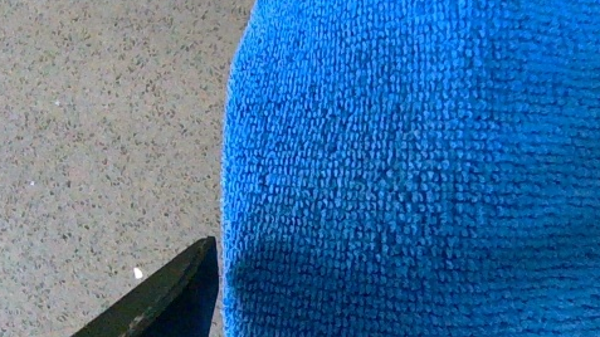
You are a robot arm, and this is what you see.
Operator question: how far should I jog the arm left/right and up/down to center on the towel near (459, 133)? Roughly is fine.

For the TCP to aim directly at the towel, the required in-plane correction is 1 cm right and 3 cm up.

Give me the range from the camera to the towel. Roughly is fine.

Looking through the camera, the towel is about 9 cm away.

